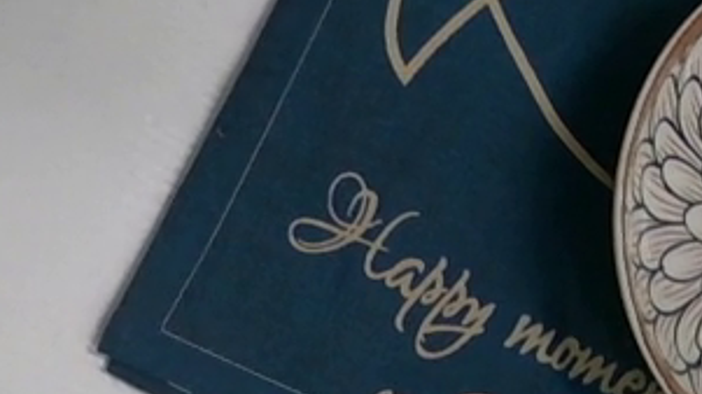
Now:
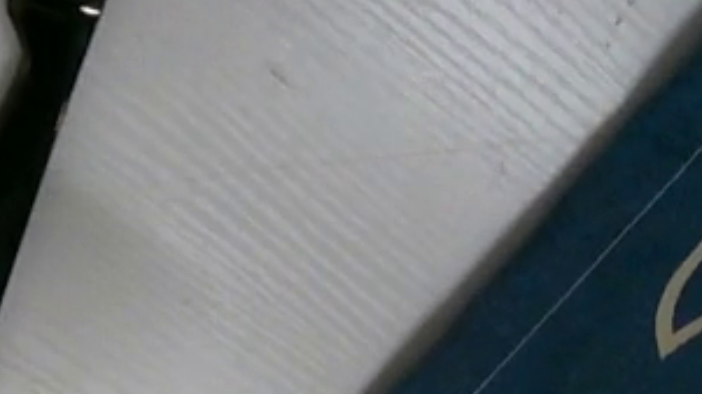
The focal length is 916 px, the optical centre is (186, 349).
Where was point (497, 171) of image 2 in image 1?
out of view
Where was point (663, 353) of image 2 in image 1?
[404, 82]
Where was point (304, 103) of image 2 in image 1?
out of view
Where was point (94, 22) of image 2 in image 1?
out of view
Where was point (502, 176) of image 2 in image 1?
out of view
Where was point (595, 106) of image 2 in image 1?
out of view
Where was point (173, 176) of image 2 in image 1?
out of view
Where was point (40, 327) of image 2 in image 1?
out of view
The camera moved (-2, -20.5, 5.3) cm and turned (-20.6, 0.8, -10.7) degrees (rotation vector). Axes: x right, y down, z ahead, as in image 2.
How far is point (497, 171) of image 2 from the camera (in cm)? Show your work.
Same point in image 1: out of view, so can't triangulate
Estimated depth ≈ 21.6 cm
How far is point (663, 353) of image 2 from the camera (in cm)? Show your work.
Same point in image 1: (404, 82)
Lens distortion: small
Without the rotation = (404, 82) rotated by (20.6, -0.8, 10.7) degrees = (519, -275)
Disparity in y = -275 - 353 = -628 px
Pixels from centre = -275 - 349 = -624 px
Depth = (focal length × move down - pixels from centre × move ahead) / disparity = (916 × (-20.5) - (-624) × 5.3) / (-628) = (-18778 - (-3307.2)) / (-628) = -15470.8 / (-628) = 24.6 cm
